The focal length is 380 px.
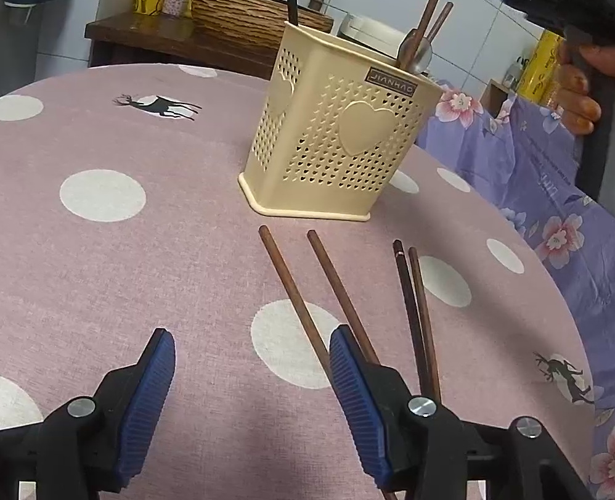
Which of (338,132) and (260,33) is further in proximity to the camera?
(260,33)

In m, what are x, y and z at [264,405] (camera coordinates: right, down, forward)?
(-0.021, 0.085, 0.193)

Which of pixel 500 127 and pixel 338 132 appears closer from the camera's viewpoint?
pixel 338 132

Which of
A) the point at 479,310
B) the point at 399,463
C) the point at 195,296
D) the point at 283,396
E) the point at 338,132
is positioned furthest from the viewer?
the point at 479,310

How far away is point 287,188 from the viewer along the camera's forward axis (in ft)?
1.05

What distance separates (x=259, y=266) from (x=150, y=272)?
8.0 cm

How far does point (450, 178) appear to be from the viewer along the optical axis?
638 millimetres

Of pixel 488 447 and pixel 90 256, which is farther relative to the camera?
pixel 90 256

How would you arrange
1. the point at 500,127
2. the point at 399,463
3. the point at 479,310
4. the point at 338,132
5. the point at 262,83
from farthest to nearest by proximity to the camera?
the point at 500,127 → the point at 262,83 → the point at 479,310 → the point at 338,132 → the point at 399,463

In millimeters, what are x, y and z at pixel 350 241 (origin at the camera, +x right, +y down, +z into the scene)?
(40, -8, 349)

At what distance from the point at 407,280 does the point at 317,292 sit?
3.85 inches

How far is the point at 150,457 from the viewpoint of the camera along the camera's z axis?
14.6 cm

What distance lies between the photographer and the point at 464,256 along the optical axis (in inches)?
16.71

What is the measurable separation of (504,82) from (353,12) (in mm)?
658

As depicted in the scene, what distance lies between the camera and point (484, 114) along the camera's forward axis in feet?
2.92

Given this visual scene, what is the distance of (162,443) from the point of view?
15.4 centimetres

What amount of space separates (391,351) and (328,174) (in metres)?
0.16

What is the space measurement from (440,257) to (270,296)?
0.729ft

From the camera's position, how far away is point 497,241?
1.674 feet

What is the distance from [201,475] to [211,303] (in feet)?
0.36

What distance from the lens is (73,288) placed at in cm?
19.3

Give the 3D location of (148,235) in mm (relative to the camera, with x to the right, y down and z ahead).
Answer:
(-112, -10, 252)

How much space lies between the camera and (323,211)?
35.7 centimetres
